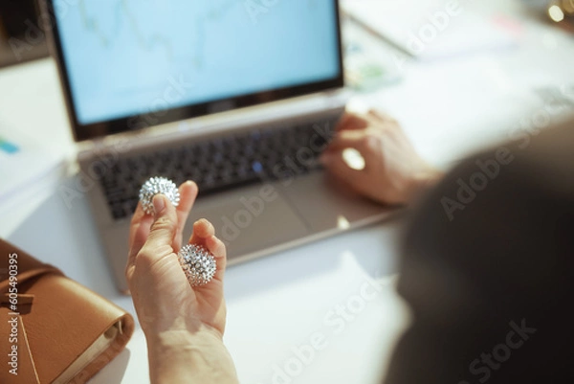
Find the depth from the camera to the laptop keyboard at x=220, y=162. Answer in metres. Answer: About 0.902m.
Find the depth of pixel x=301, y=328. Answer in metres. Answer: About 0.757m.
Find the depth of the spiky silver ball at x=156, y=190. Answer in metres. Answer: About 0.754m.
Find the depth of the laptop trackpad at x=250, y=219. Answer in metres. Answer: About 0.844m.
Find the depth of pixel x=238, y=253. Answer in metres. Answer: About 0.811m.
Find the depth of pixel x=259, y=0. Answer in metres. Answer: About 0.951m.
